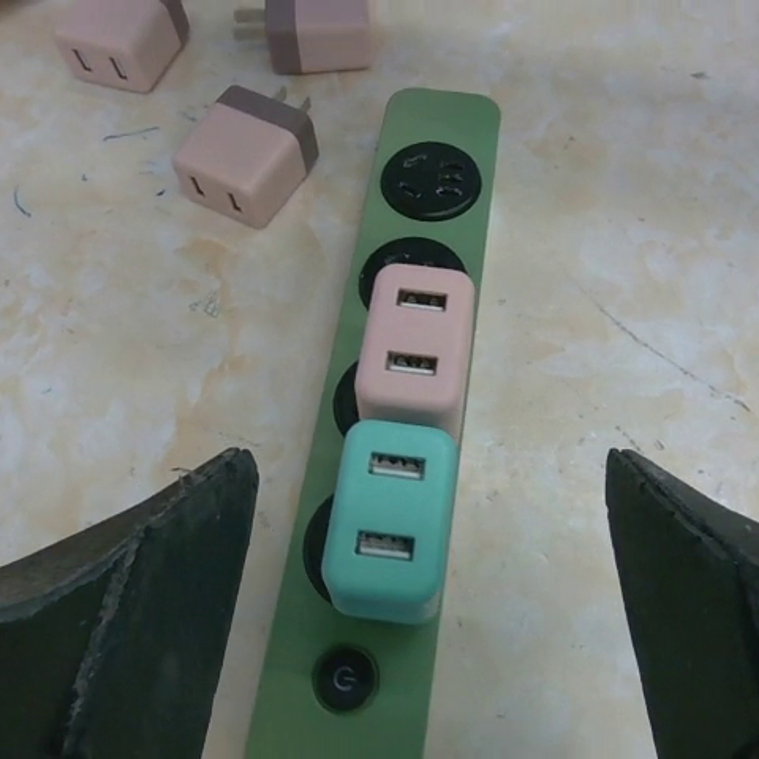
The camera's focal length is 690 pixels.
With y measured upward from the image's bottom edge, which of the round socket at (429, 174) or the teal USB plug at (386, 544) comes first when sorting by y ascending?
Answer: the teal USB plug
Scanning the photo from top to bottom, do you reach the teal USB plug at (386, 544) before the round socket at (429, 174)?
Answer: no
